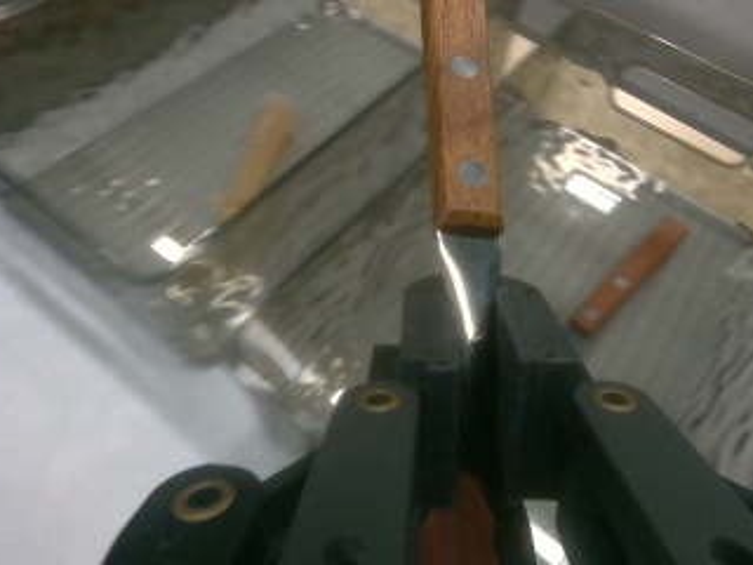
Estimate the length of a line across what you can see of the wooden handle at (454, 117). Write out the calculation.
Actual size ≈ 1.1 cm
Endpoints: (430, 119), (493, 115)
Apparent size = √((493 - 430)² + (119 - 115)²) = 63 px
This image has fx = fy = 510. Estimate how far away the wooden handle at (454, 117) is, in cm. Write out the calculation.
Depth = focal length · actual size / apparent size = 510 · 1.1 / 63 = 8.9 cm
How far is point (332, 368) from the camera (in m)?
0.230
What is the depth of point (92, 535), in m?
0.187
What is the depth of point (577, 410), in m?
0.068
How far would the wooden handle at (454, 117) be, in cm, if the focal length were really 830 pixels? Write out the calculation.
Depth = focal length · actual size / apparent size = 830 · 1.1 / 63 = 14.5 cm
